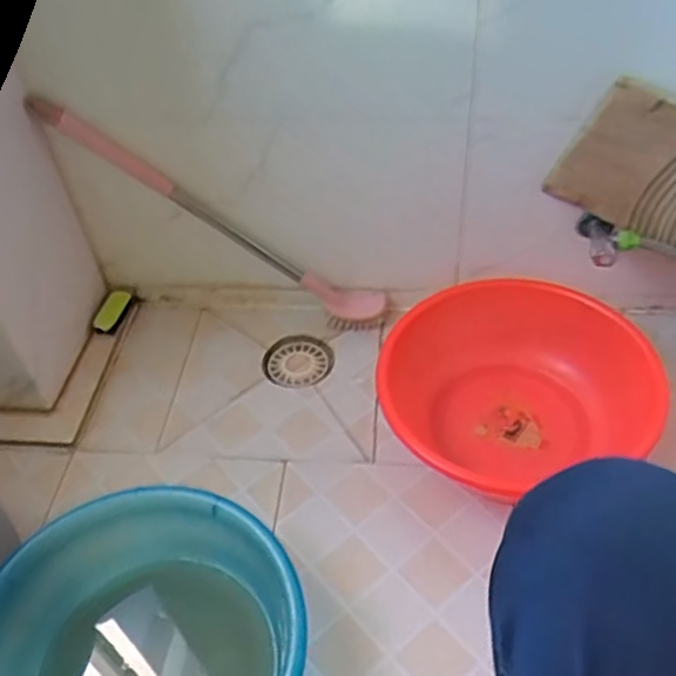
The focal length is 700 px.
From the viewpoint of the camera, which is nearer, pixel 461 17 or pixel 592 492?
pixel 592 492

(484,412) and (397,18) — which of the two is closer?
(397,18)

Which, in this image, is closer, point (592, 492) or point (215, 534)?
point (592, 492)

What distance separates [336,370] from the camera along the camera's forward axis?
1020 millimetres

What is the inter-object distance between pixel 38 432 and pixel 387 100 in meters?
0.671

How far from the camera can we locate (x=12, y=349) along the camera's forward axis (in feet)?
2.893

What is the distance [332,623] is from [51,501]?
40.1 cm

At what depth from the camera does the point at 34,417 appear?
0.956m

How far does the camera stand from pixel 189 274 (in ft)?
3.751

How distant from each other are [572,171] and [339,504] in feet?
1.624

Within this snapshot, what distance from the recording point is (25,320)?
90.1 cm

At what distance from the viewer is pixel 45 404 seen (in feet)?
3.125

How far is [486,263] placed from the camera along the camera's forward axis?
105.5 centimetres

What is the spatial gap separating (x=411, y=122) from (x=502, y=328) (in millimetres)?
321

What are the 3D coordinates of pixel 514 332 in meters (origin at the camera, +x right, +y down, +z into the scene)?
(0.239, -0.007, 0.941)

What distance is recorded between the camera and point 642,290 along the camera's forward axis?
1013mm

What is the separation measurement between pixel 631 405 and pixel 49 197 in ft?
2.666

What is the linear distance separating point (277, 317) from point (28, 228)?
370mm

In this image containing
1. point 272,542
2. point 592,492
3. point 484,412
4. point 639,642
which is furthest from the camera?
point 484,412

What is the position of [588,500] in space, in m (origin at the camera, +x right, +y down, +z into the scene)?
(0.138, 0.090, 0.383)

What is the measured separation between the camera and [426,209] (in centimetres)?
106.6

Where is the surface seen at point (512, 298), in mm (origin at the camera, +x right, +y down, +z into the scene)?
(233, -53, 930)

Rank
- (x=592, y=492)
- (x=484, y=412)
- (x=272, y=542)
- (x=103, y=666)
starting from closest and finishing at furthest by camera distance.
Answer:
(x=592, y=492), (x=272, y=542), (x=484, y=412), (x=103, y=666)
